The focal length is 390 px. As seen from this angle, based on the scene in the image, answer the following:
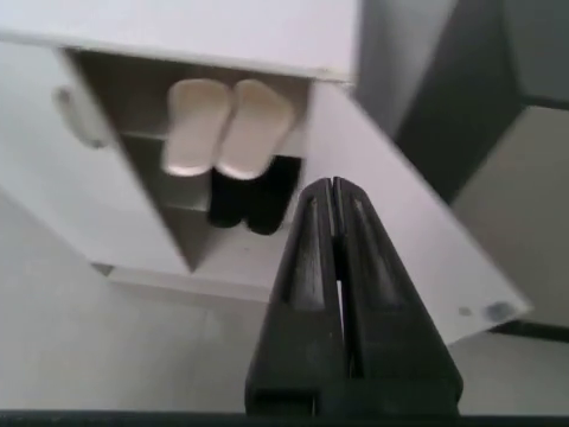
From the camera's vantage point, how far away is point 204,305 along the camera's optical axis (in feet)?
3.761

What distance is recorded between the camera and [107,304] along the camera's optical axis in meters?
1.154

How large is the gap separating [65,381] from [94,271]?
0.307 metres

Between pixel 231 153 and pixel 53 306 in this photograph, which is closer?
pixel 231 153

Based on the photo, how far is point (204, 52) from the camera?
0.411m

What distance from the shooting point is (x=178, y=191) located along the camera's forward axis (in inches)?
33.88

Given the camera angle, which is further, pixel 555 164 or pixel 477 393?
pixel 477 393

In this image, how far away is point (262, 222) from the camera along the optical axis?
82.3 cm

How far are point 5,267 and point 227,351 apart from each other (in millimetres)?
720

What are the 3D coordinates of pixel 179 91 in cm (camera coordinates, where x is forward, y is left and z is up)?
(63.8, 17.1, 19.9)

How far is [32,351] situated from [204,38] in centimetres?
108.7

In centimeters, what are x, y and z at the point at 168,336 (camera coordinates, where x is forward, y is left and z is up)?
(112.0, 33.0, -34.9)

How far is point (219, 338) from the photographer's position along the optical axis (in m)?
1.112

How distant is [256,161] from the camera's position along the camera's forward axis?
2.009 feet

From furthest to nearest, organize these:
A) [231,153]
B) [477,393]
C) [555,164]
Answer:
1. [477,393]
2. [231,153]
3. [555,164]

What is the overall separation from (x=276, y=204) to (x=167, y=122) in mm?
278

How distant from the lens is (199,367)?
109.0 cm

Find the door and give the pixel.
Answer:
(403, 225)

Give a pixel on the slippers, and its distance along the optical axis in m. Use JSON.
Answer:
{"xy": [250, 133], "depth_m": 0.620}
